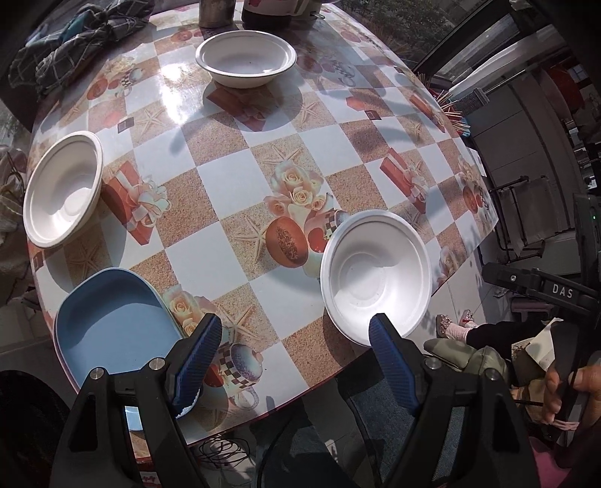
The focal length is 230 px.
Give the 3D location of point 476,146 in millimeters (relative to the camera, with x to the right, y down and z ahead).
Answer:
(1362, -815, 1181)

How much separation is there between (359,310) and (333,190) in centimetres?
13.5

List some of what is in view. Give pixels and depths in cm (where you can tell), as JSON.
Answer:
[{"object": "checked cloth", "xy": [75, 41]}, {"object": "blue plate", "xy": [117, 327], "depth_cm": 16.0}]

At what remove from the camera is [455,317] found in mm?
985

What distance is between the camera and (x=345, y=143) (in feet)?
0.869

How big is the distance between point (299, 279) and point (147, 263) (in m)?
0.153

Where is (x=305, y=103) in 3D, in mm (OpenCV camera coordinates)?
(15, -202, 259)

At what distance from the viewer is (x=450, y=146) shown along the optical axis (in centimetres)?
32.2

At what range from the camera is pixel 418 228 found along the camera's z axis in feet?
0.911

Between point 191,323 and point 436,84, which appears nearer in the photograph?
point 191,323

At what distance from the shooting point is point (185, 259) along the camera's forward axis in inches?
7.93

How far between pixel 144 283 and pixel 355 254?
206mm

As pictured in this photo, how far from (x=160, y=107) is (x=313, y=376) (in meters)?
0.363

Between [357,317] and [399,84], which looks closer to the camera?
[357,317]

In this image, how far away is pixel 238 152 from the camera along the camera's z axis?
22.8 cm

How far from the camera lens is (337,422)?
2.496ft

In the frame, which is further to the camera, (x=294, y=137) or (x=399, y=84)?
(x=399, y=84)

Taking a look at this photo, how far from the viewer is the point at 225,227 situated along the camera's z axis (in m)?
0.214
